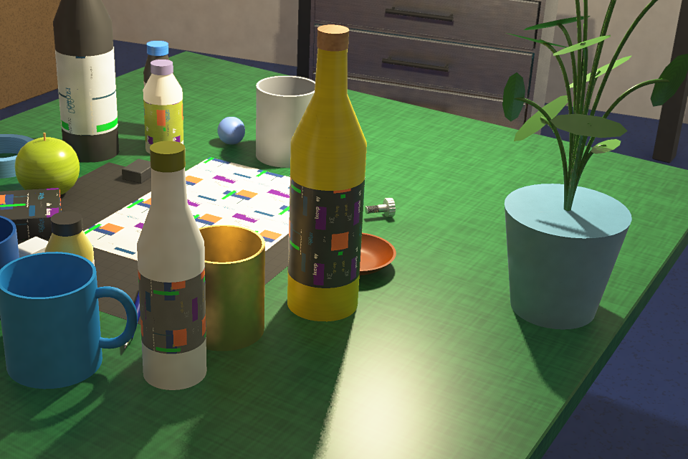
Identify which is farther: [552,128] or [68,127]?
[68,127]

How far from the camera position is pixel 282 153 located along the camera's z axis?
4.760ft

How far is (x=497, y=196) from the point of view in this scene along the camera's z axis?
140.4 centimetres

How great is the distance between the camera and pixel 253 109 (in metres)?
1.660

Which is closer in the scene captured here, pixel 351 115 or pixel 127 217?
pixel 351 115

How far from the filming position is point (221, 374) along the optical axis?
101.0cm

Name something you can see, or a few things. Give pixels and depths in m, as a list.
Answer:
- block [137,171]: 1.387 m

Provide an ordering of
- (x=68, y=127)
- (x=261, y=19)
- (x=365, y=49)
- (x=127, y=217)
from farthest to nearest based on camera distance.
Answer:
(x=261, y=19)
(x=365, y=49)
(x=68, y=127)
(x=127, y=217)

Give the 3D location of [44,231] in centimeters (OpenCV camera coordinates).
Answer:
(-35.1, 0.2, 123.6)

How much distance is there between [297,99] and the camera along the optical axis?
1418 mm

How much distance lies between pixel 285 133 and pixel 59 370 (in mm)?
564

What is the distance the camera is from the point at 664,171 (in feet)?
4.947

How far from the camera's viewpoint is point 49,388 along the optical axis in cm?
97.7

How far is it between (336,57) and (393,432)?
13.90 inches

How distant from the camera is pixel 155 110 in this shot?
1.447 m

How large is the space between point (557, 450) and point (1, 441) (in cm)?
121.4

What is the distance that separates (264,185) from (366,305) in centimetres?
32.7

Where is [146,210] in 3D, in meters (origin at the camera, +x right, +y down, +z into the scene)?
(-0.247, -0.024, 1.320)
